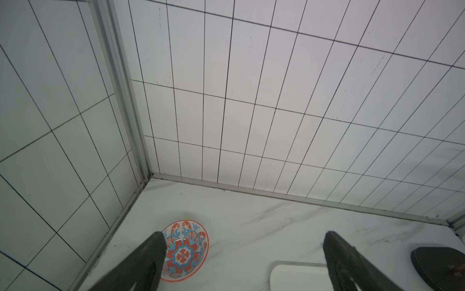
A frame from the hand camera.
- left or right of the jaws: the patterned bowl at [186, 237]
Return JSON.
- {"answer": "left"}
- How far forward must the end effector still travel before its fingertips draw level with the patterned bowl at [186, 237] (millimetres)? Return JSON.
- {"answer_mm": 206}
